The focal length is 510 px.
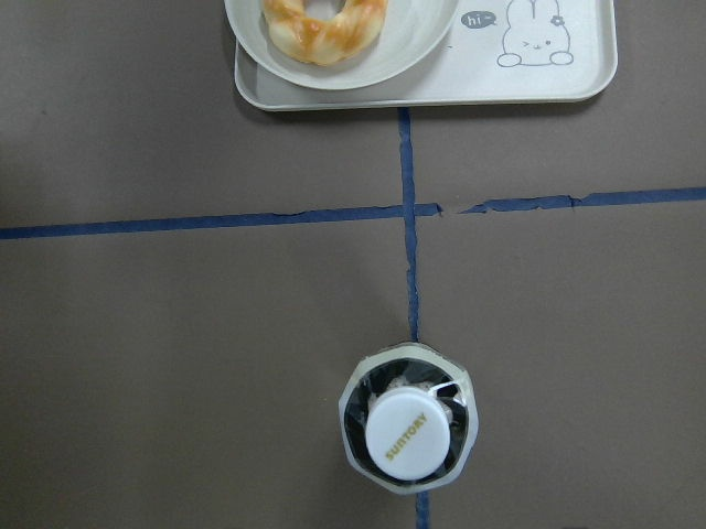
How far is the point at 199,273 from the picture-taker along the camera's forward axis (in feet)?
1.379

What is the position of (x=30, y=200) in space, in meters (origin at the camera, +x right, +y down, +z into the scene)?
(-0.285, -0.055, 0.447)

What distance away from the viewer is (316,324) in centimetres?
40.4

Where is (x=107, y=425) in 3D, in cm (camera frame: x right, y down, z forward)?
(-19.8, 13.1, 40.9)

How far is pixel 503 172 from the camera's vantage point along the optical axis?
0.405 m

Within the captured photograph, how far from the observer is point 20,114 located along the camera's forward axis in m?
0.462

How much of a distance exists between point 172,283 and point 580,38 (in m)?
0.389

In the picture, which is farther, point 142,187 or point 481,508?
point 142,187

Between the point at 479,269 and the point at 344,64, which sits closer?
the point at 479,269

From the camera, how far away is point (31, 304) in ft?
1.417

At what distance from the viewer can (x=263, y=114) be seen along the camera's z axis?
1.428 feet

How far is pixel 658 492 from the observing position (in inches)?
14.12

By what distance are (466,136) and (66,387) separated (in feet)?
1.264

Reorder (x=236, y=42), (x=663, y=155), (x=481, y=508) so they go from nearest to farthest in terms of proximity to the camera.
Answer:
1. (x=481, y=508)
2. (x=663, y=155)
3. (x=236, y=42)

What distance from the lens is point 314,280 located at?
1.341 feet

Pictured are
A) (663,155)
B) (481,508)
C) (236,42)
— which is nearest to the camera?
(481,508)

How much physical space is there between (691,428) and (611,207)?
0.169 meters

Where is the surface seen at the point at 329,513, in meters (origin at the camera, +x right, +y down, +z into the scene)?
(-0.019, 0.187, 0.380)

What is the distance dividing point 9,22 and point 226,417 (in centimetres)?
42.3

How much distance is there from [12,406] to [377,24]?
1.416 feet

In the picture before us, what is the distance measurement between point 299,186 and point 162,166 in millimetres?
122

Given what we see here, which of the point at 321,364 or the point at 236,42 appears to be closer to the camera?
the point at 321,364

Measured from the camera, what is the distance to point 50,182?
44.8cm
